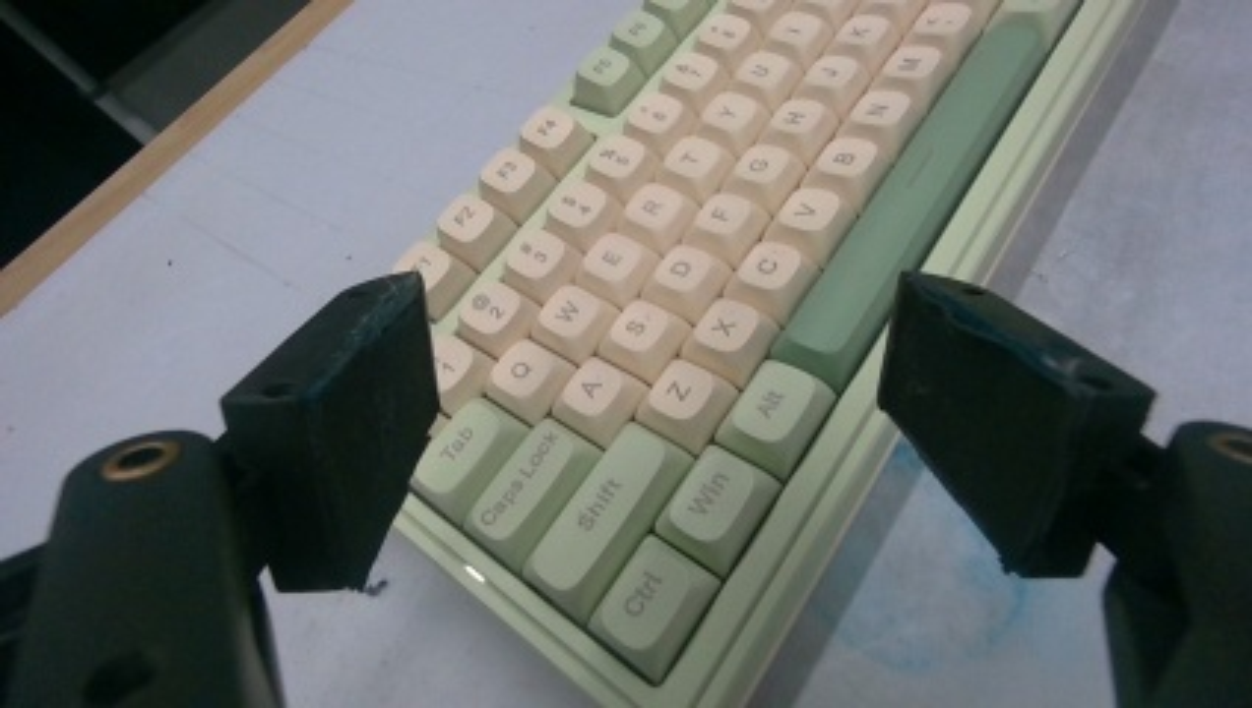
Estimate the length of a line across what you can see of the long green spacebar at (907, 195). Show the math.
Real span: about 1.7 cm
Edge pixels: (886, 181), (945, 220)
Span in pixels = sqrt((945 - 886)^2 + (220 - 181)^2) = 71 px
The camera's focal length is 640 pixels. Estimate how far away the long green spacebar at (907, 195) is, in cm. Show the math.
Distance = focal length * real span / span in pixels = 640 * 1.7 / 71 = 15.3 cm
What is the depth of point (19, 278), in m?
0.362
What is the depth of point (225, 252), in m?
0.281
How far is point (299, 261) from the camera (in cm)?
26.2
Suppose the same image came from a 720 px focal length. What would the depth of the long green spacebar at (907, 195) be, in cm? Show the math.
Distance = focal length * real span / span in pixels = 720 * 1.7 / 71 = 17.2 cm
